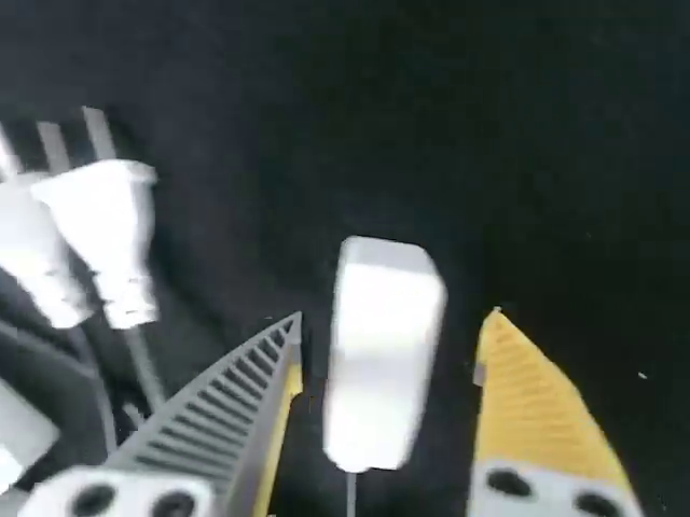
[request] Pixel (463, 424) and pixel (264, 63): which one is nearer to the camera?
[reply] Pixel (264, 63).
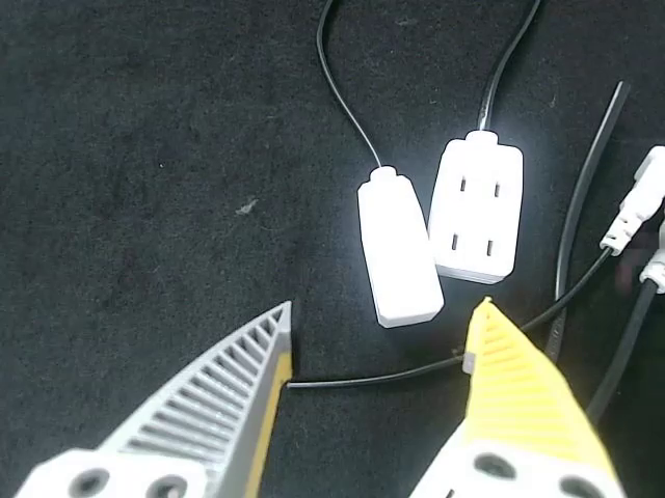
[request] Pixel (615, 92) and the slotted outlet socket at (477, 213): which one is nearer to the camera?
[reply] The slotted outlet socket at (477, 213).
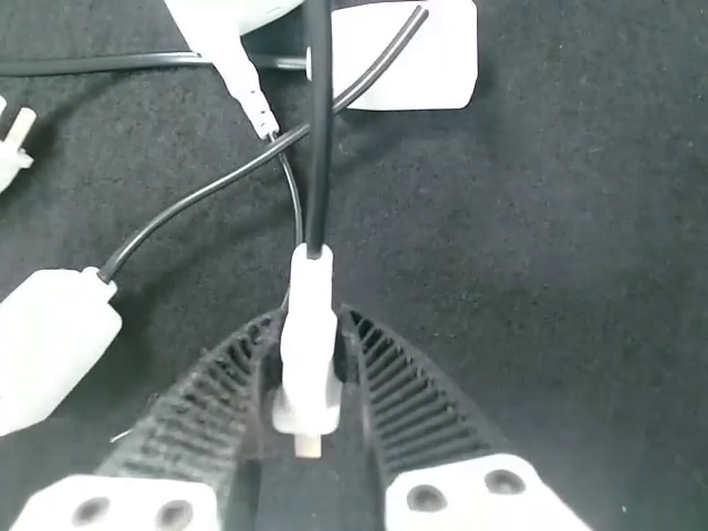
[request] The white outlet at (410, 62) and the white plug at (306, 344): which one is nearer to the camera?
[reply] The white plug.
